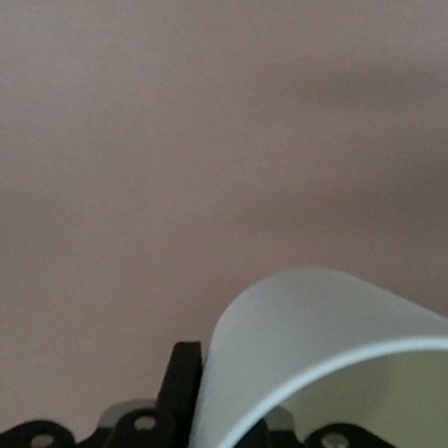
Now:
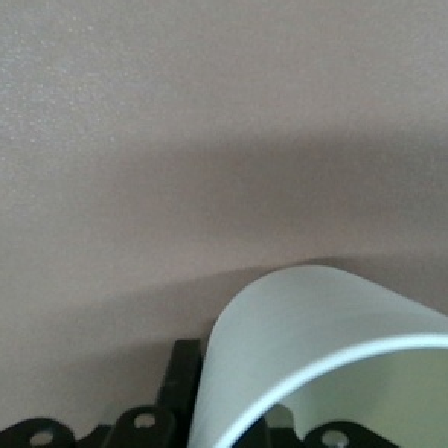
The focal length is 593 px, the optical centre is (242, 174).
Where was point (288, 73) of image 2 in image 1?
[242, 222]
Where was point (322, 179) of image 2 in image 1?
[253, 262]
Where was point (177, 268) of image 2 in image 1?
[195, 292]
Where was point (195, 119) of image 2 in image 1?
[205, 238]
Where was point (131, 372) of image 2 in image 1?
[176, 329]
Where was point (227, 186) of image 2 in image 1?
[216, 263]
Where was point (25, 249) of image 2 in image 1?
[138, 282]
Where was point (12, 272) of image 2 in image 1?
[133, 290]
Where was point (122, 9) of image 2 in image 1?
[180, 196]
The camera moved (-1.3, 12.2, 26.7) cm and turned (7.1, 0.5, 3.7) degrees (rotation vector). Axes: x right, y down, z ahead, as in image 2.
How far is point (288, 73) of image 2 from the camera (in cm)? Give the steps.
Match in image 1: (242, 222)
Lens distortion: small
With the camera's turn undone = (242, 222) rotated by (-7.1, -0.5, -3.7) degrees = (242, 297)
Parallax in y = 297 - 73 = 224 px
Pixels from centre = 297 - 174 = 123 px
Depth = (focal length × move down - pixels from centre × move ahead) / parallax = (593 × 12.2 - 123 × 26.7) / 224 = (7234.6 - 3284.1) / 224 = 3950.5 / 224 = 17.6 cm
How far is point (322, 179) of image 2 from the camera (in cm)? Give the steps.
Match in image 1: (253, 262)
Lens distortion: small
With the camera's turn undone = (253, 262) rotated by (-7.1, -0.5, -3.7) degrees = (256, 338)
Parallax in y = 338 - 179 = 159 px
Pixels from centre = 338 - 174 = 164 px
Depth = (focal length × move down - pixels from centre × move ahead) / parallax = (593 × 12.2 - 164 × 26.7) / 159 = (7234.6 - 4378.8) / 159 = 2855.8 / 159 = 18.0 cm
